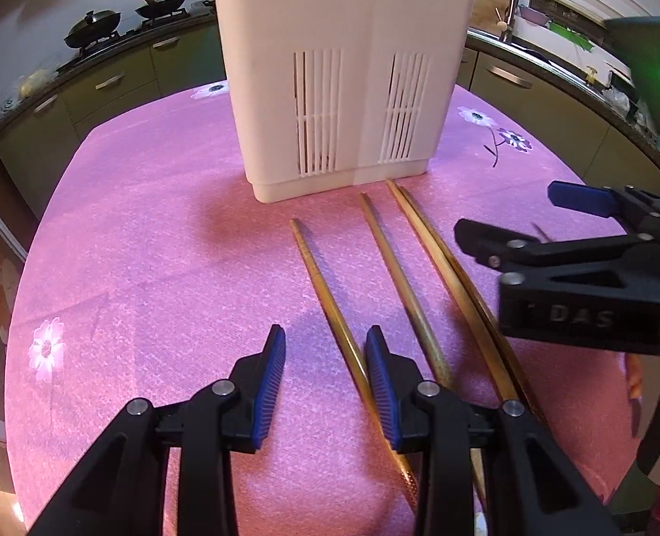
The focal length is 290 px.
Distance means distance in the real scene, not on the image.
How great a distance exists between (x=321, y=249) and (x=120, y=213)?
0.522ft

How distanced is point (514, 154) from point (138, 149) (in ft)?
1.297

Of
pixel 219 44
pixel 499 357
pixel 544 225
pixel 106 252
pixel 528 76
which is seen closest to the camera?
pixel 499 357

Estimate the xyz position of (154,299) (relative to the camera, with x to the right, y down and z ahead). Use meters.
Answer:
(-0.096, 0.018, 0.137)

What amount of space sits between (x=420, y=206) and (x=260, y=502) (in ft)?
0.623

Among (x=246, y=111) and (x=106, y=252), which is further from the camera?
(x=106, y=252)

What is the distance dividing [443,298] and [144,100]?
5.056 ft

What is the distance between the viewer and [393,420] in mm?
67

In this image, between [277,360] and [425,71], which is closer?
[277,360]

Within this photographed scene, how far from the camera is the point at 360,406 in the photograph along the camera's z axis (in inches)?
4.41

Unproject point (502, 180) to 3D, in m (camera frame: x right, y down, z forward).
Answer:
(0.152, -0.076, 0.213)

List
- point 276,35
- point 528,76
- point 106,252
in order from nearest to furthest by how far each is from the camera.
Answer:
point 276,35 → point 106,252 → point 528,76

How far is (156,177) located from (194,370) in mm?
169

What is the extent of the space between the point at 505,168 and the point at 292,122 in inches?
8.12

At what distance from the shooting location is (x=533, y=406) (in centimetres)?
10.5

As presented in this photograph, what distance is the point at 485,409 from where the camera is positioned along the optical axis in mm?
68

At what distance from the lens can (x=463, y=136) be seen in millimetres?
255

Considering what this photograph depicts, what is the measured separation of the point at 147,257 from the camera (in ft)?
0.501

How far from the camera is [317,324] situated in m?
0.134

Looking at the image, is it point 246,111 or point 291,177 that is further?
point 291,177

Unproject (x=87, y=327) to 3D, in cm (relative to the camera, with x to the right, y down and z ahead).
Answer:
(-14.2, 3.5, 12.2)

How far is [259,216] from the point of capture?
17.4 centimetres

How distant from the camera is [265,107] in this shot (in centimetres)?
12.4
